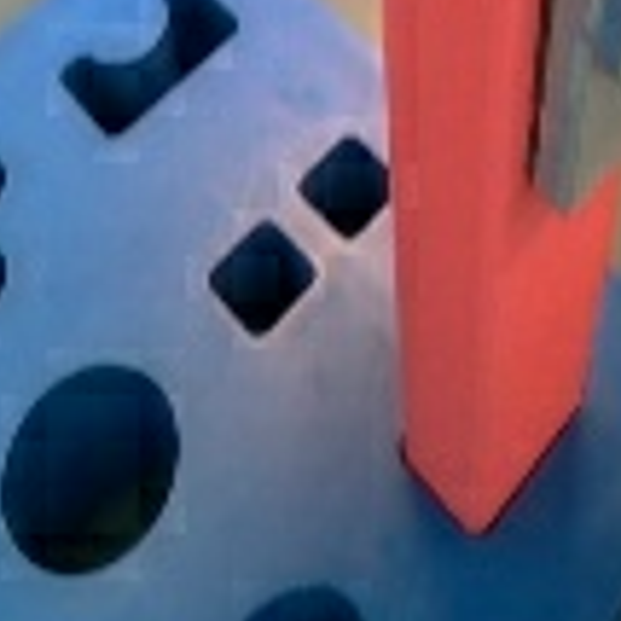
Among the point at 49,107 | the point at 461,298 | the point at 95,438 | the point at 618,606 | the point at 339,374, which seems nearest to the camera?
the point at 461,298

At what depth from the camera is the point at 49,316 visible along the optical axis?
257 mm

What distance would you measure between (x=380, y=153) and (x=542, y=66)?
0.446 ft

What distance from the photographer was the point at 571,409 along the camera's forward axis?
0.218 m

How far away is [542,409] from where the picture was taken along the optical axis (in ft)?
0.652

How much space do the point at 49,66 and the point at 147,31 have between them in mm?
31

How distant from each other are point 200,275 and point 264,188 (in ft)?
0.090

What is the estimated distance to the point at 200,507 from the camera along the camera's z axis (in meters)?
0.228

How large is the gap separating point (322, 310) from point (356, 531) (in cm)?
4.8

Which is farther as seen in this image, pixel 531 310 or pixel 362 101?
pixel 362 101

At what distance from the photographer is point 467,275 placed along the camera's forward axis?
157 millimetres

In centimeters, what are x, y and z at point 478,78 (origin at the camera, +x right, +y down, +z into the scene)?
(2.5, -2.6, 13.1)

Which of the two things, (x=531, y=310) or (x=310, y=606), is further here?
(x=310, y=606)

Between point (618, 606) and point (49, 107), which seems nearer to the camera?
point (618, 606)

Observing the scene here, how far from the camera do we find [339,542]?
21.9cm

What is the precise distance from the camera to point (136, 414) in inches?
10.32

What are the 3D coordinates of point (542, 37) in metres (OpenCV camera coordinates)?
(0.034, -0.030, 0.129)

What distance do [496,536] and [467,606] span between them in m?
0.015

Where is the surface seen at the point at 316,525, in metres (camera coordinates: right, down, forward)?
(0.002, 0.038, 0.221)

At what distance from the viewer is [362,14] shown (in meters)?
0.363

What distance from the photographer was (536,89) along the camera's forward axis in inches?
5.28

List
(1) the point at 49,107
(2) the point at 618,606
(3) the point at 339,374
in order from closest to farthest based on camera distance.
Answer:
(2) the point at 618,606 < (3) the point at 339,374 < (1) the point at 49,107

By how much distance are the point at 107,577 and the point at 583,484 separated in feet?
0.374
